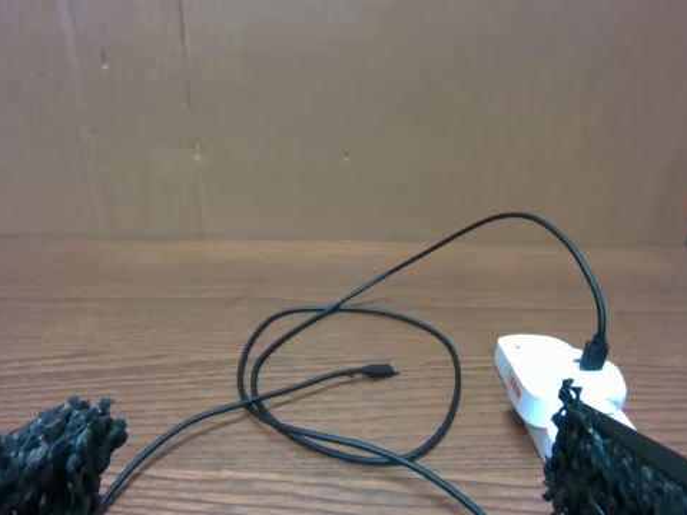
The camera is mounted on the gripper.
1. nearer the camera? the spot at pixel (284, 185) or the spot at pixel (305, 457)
The spot at pixel (305, 457)
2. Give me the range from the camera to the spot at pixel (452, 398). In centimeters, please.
About 35.9cm
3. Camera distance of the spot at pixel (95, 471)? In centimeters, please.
About 8.8cm
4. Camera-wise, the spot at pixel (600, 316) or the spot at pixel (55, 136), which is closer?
The spot at pixel (600, 316)
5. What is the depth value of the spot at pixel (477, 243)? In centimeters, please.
About 62.9cm
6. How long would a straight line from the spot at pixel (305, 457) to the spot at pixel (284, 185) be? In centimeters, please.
About 37.7cm
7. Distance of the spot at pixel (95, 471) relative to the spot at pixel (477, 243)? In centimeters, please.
About 59.0cm
